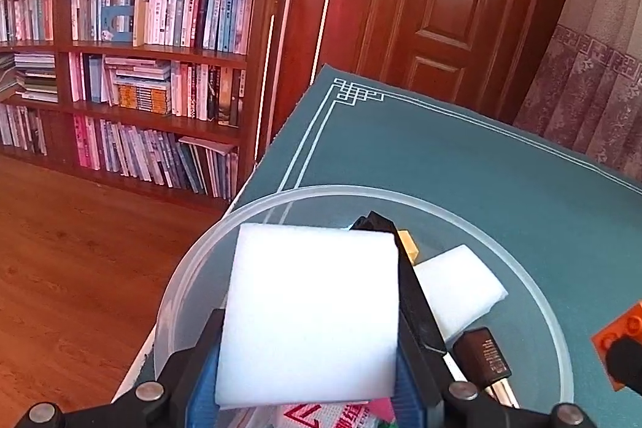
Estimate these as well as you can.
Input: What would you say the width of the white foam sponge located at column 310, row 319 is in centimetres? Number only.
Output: 4.8
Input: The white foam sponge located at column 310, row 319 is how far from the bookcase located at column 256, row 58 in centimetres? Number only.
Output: 104.4
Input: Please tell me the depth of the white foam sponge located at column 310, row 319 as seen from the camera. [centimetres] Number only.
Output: 10.0
